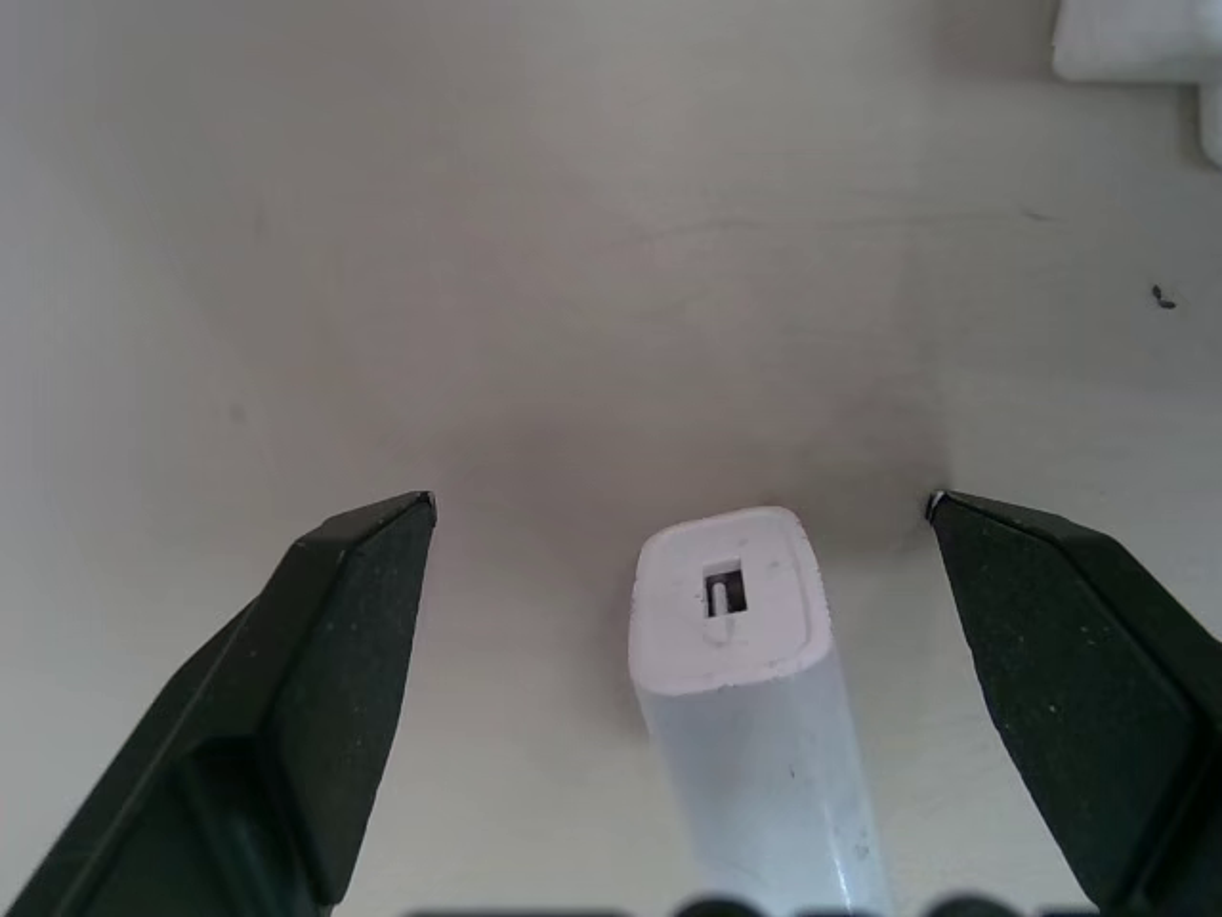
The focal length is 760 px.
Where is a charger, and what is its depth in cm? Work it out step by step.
Location: (736, 650)
Endpoints: (658, 745), (848, 706)
Apparent size = sqrt((848 - 658)^2 + (745 - 706)^2) = 194 px
Physical size: about 2.3 cm
Distance = focal length * physical size / apparent size = 760 * 2.3 / 194 = 9.0 cm
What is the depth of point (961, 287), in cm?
9.6
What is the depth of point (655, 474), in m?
0.110
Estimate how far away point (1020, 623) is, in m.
0.082
